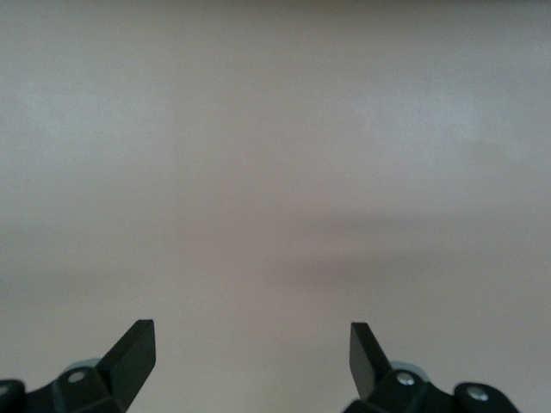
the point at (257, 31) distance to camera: 486 millimeters
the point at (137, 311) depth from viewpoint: 521 millimeters
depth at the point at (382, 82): 518 millimeters
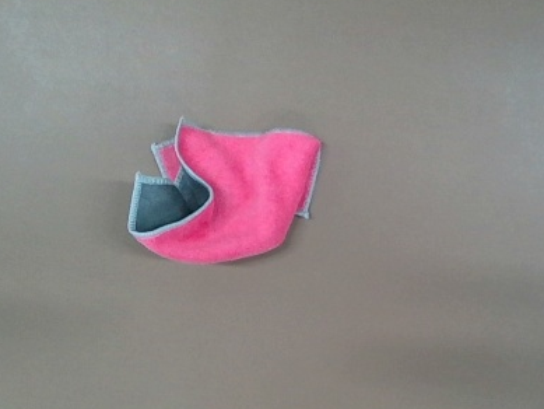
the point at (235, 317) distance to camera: 570 millimeters
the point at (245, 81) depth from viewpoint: 547 millimeters
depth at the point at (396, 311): 558 millimeters
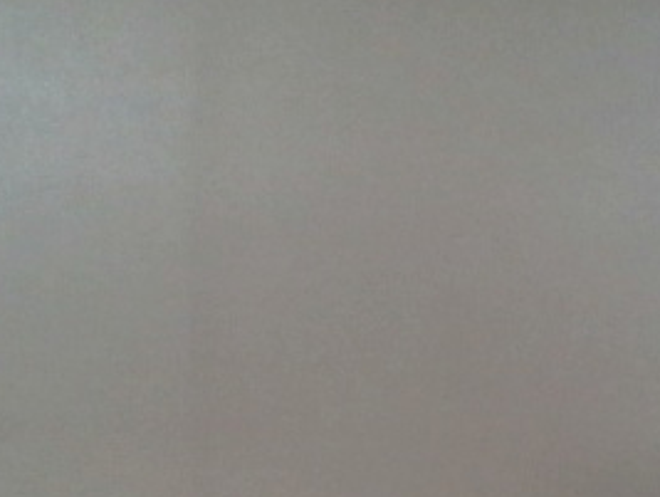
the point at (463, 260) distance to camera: 571 millimeters
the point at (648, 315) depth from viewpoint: 565 millimeters
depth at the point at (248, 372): 578 millimeters
